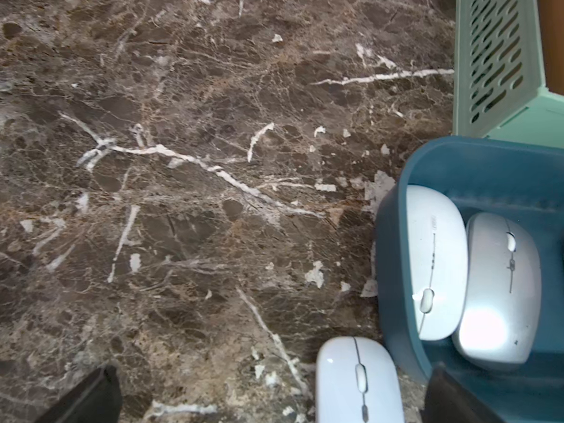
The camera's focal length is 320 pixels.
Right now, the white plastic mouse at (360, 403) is 136 mm from the gripper tips.
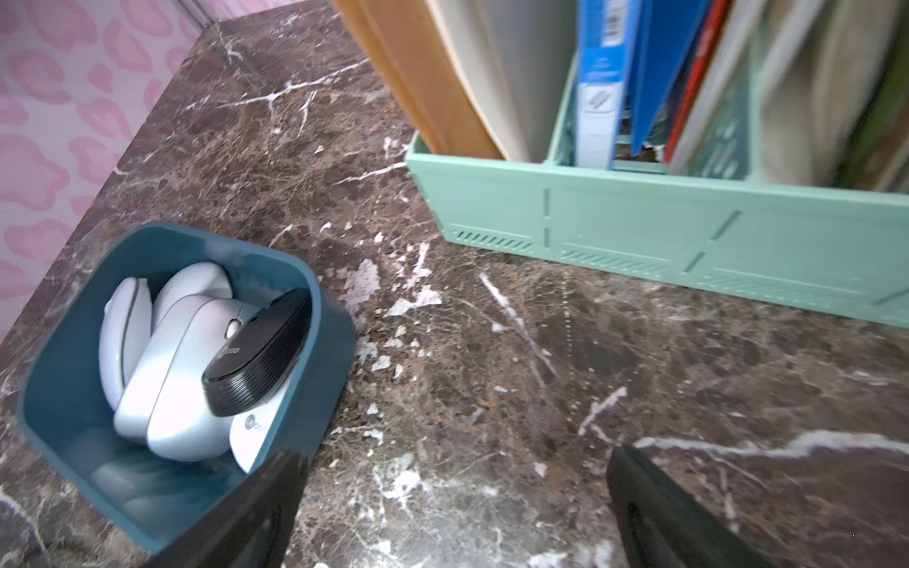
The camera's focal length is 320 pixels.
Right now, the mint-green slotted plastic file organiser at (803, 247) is 177 mm from the gripper tips.
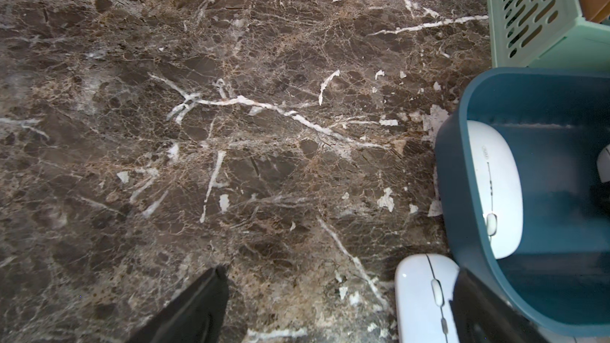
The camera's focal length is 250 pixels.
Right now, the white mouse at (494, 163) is 165 mm from the gripper tips.
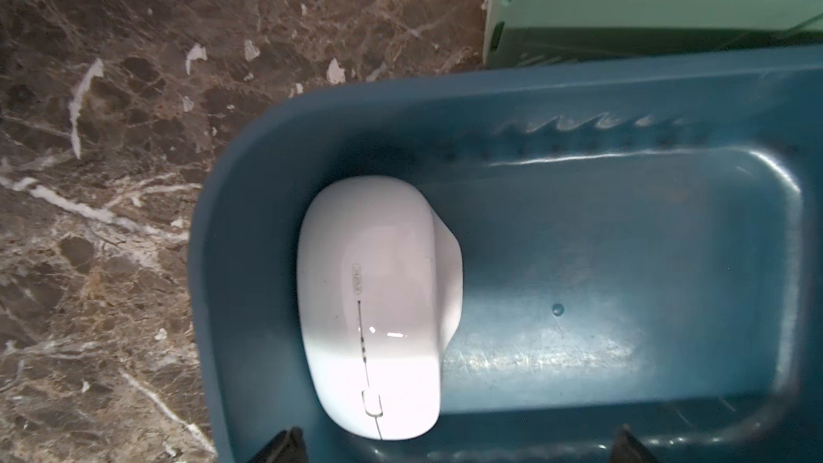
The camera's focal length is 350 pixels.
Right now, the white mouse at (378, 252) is 66 mm from the gripper tips.
